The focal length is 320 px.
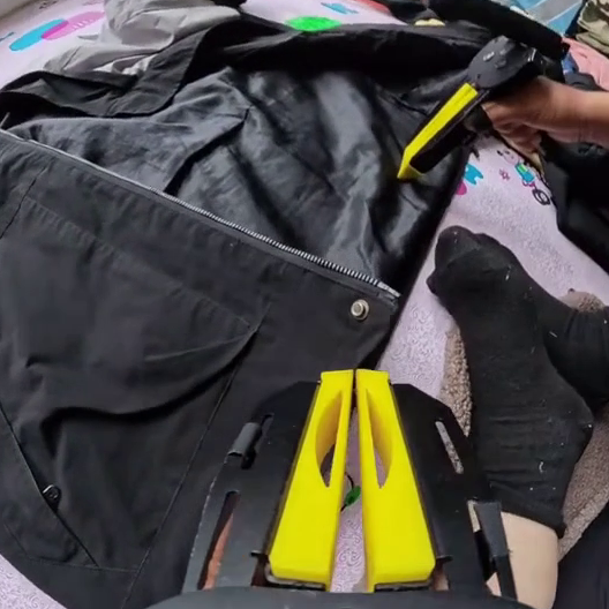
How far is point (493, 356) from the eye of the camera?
0.25 meters

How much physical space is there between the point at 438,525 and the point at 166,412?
0.22m

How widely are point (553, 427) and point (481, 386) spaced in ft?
0.24

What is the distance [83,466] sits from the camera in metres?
0.20

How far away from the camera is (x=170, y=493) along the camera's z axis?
0.676 feet

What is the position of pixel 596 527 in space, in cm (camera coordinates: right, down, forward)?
(32.8, 22.9, 20.3)

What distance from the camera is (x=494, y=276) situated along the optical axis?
0.829 ft

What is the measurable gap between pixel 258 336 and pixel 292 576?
217 millimetres

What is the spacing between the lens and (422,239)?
1.154ft

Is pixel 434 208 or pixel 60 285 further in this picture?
pixel 434 208

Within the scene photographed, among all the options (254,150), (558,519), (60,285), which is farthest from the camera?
(254,150)

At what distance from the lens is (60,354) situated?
220 mm

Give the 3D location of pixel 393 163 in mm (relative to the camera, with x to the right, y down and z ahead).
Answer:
(106, -181, 386)

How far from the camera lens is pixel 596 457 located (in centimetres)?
28.5

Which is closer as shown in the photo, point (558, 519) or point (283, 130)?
point (558, 519)

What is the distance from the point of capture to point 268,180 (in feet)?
1.11

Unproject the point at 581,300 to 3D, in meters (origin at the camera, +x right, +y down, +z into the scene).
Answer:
(0.414, -0.030, 0.381)

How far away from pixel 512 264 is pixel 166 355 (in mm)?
298

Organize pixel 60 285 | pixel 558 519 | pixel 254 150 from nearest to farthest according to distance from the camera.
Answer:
pixel 558 519, pixel 60 285, pixel 254 150

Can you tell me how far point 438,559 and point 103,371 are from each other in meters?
0.25

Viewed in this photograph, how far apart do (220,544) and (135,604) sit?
223 mm

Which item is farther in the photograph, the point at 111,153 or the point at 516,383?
the point at 111,153

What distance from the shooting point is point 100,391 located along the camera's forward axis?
0.22 meters
